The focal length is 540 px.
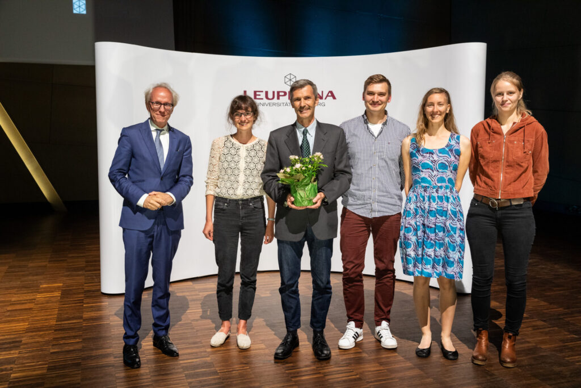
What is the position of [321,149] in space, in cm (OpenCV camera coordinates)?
(20, -27, 333)

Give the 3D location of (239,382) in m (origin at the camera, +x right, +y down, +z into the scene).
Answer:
(-0.29, 1.09, 3.11)

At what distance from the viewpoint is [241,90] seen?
5.43m

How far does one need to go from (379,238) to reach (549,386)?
4.23 feet

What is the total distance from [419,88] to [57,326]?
3773 mm

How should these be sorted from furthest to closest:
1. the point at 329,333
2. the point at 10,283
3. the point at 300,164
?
the point at 10,283, the point at 329,333, the point at 300,164

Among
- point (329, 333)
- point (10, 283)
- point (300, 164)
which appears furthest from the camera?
point (10, 283)

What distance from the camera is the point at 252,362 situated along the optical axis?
11.1 feet

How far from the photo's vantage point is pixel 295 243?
133 inches

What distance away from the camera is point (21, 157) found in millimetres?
10359

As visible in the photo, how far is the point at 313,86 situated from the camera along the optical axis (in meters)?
3.27

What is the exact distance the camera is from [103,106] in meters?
4.60

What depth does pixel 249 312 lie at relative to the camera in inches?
145

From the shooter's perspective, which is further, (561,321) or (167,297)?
(561,321)

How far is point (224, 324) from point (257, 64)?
2.81m

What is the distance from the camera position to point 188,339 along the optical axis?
381 centimetres

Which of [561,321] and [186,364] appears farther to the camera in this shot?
[561,321]

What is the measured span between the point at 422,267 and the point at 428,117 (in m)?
0.93

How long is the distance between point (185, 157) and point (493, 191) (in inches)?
76.0

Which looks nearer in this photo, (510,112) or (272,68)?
(510,112)

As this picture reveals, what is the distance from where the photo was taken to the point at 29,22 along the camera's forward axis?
6871 millimetres

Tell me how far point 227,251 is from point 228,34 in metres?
6.46

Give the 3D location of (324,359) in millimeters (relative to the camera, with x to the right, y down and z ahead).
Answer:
(214, 1052, 3406)
